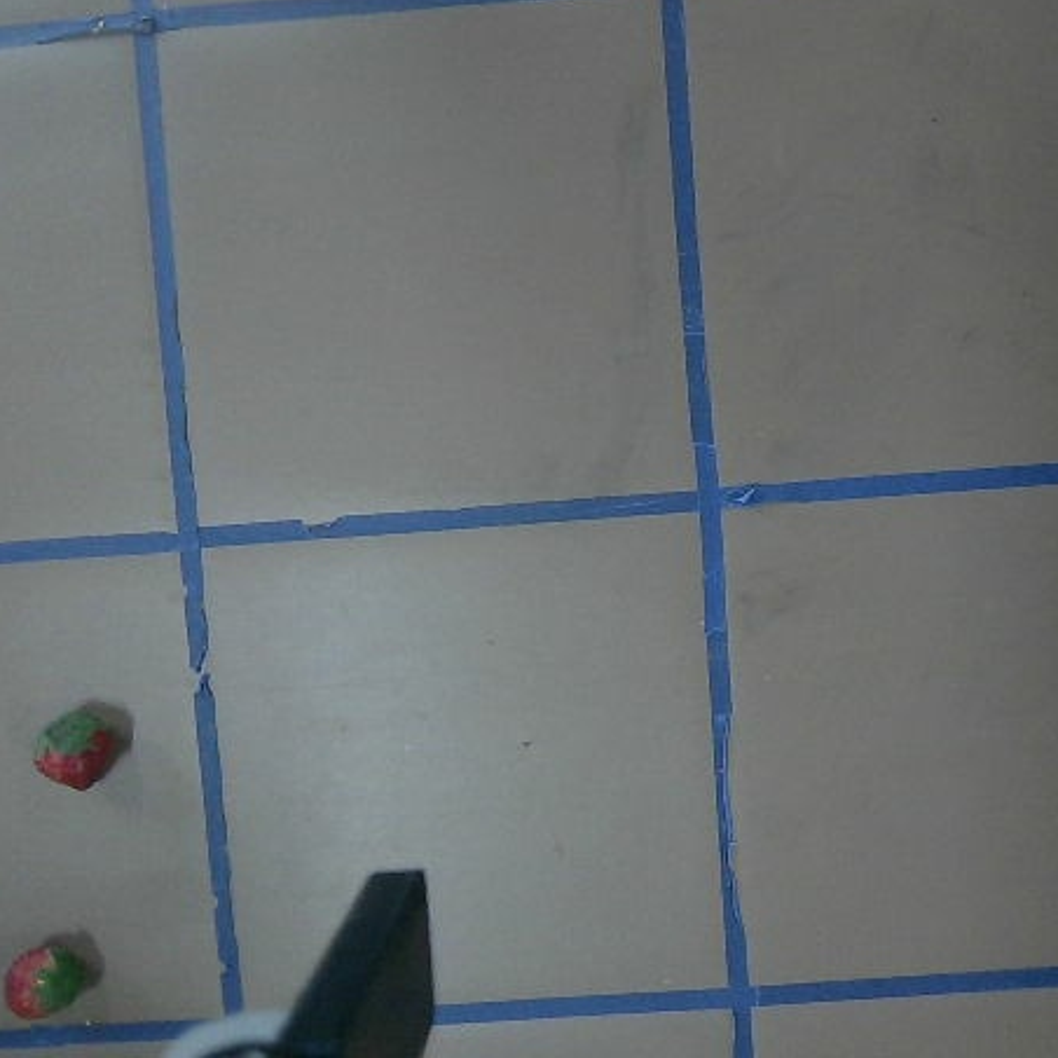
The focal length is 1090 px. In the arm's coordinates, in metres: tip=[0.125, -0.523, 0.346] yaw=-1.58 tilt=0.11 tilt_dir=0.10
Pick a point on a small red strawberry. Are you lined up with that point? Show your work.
Small red strawberry: at (76, 747)
Spot straight below the gripper: (715, 627)
Gap right in the picture: about -0.293 m
Gap up in the picture: about -0.047 m
Picture right, in the arm's axes = (cos(yaw), sin(yaw)) = (cos(-1.58), sin(-1.58)) = (-0.009, -1.000)
Picture up, in the arm's axes = (-sin(yaw), cos(yaw)) = (1.000, -0.009)
Move = gap right * picture right + gap up * picture up = -0.293 * (-0.009, -1.000) + (-0.047) * (1.000, -0.009) = (-0.044, 0.293) m
New position = tip + move = (0.125, -0.523) + (-0.044, 0.293) = (0.081, -0.230) m
Length of the move = sqrt((-0.044)^2 + 0.293^2) = 0.296 m
Lined up (within 0.02 m)? 0.296 >= 0.02, so no
